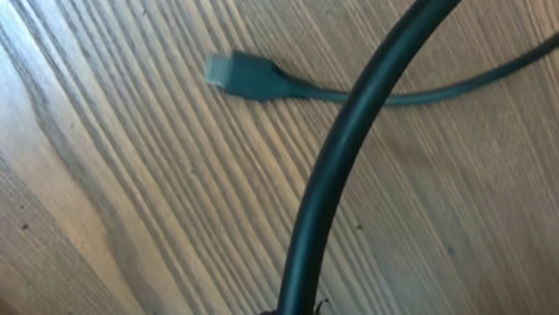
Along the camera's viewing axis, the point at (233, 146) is 0.240 meters out.
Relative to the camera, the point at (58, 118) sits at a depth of 0.240 meters.
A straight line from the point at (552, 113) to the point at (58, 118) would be 0.257 meters long.
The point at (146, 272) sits 0.265 meters from the camera.
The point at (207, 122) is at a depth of 0.237 meters.
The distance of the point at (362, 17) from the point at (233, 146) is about 0.092 meters.
